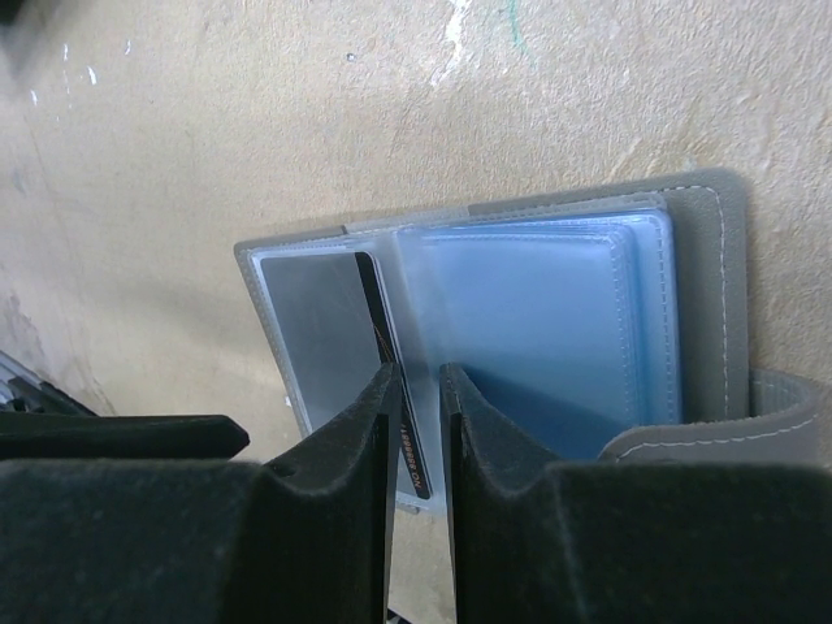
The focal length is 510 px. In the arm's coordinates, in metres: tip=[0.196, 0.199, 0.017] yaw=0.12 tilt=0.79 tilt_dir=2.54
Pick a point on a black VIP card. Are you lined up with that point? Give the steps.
Black VIP card: at (388, 350)
Going straight down, the gripper lands at: (421, 372)
Gap right in the picture ≈ -0.012 m
Gap up in the picture ≈ 0.004 m
Picture right, in the arm's axes = (cos(yaw), sin(yaw)) = (cos(0.12), sin(0.12)) = (0.993, 0.120)
Picture up, in the arm's axes = (-sin(yaw), cos(yaw)) = (-0.120, 0.993)
Move = gap right × picture right + gap up × picture up = -0.012 × (0.993, 0.120) + 0.004 × (-0.120, 0.993) = (-0.012, 0.003) m
Target = tip + move = (0.196, 0.199) + (-0.012, 0.003) = (0.184, 0.202) m
Distance to move = √((-0.012)² + 0.003²) = 0.012 m
Lined up (within 0.02 m)? 0.012 < 0.02, so yes
